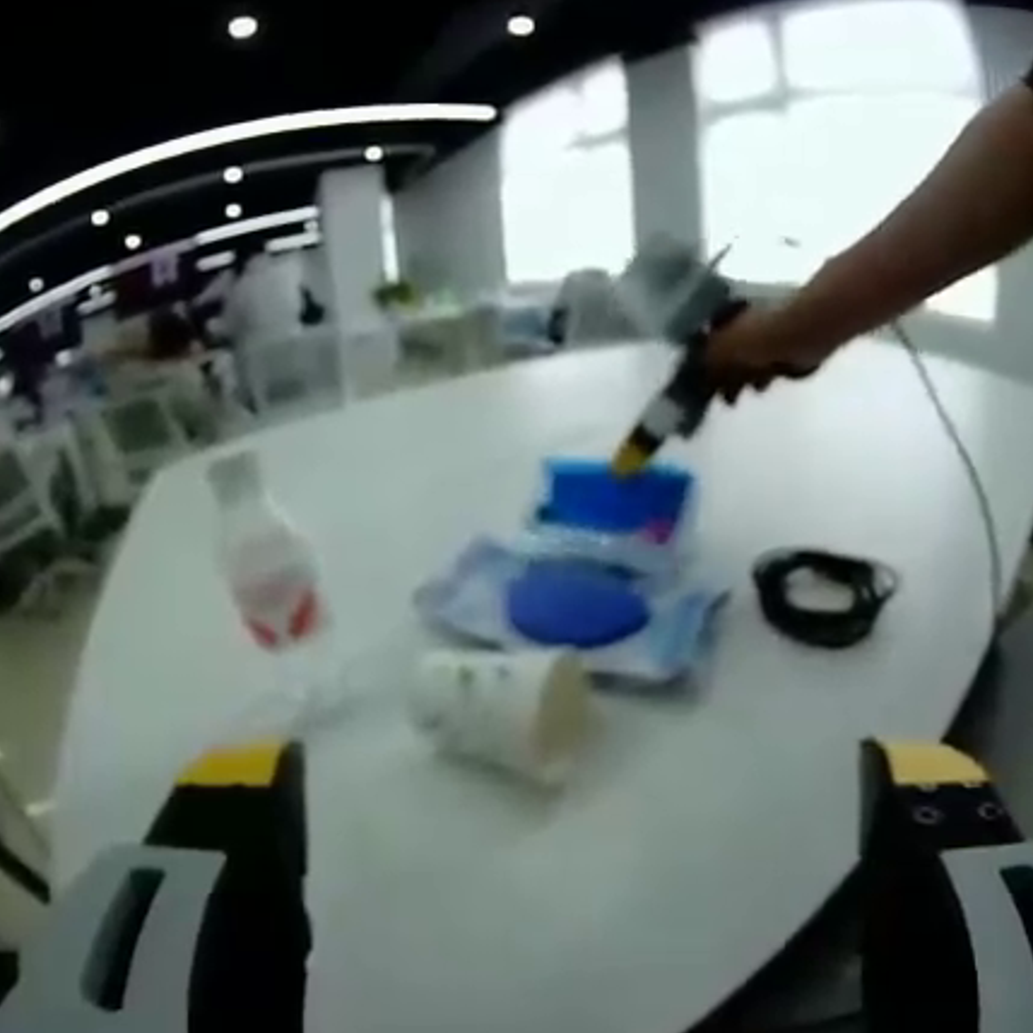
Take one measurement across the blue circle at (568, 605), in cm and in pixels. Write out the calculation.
True size ≈ 10.3 cm
Endpoints: (506, 605), (646, 605)
Size in the image = 646 − 506 = 140 px
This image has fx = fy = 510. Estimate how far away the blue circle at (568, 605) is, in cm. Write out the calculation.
Depth = focal length × true size / size in the image = 510 × 10.3 / 140 = 37.5 cm
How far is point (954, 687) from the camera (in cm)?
26.8
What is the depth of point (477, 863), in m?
0.208
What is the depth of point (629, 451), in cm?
38.6
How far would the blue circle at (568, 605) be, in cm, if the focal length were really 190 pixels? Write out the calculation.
Depth = focal length × true size / size in the image = 190 × 10.3 / 140 = 14.0 cm
